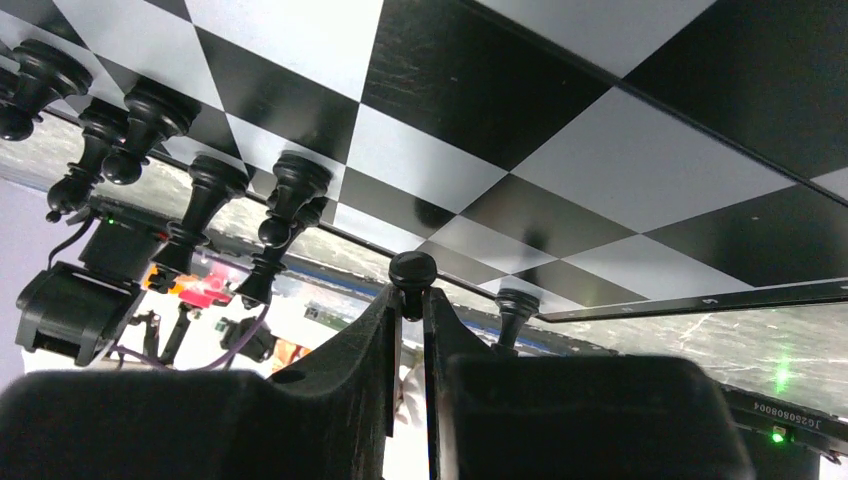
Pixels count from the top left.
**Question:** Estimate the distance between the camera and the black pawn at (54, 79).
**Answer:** 0.107 meters

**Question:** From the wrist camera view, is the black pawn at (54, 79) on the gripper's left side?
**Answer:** Yep

